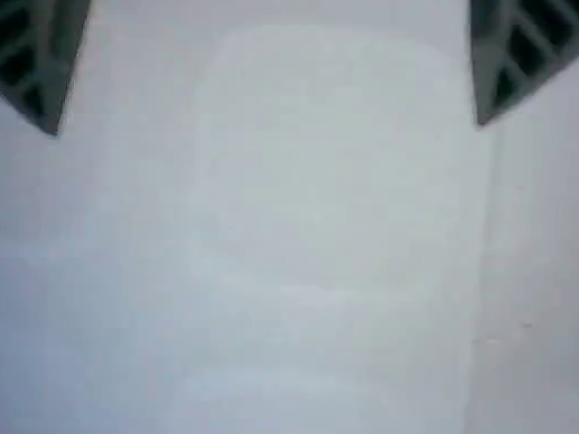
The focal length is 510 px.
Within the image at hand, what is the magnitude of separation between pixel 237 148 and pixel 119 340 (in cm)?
9.1

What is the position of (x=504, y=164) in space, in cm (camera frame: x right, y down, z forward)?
(8.8, -2.1, 21.0)

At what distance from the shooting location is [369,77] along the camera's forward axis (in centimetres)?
20.9

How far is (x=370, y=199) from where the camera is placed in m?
0.210

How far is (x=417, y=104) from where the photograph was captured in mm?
210

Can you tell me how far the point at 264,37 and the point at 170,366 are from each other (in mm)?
138

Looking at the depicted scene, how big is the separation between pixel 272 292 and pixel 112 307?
2.54 inches

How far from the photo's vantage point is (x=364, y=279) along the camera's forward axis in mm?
210

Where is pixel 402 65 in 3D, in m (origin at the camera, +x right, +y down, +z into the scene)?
(0.046, -0.062, 0.209)

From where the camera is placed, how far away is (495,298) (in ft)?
0.693

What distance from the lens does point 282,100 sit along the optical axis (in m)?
0.208

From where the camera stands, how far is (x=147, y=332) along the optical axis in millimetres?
206

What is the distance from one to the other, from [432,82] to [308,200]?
0.070 m

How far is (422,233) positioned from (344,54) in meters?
0.080

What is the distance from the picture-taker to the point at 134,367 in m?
0.205

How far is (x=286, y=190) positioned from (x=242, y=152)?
0.078 ft

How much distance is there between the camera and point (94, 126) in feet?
0.674

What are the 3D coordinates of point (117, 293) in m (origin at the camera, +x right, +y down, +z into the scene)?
(-0.070, 0.031, 0.206)
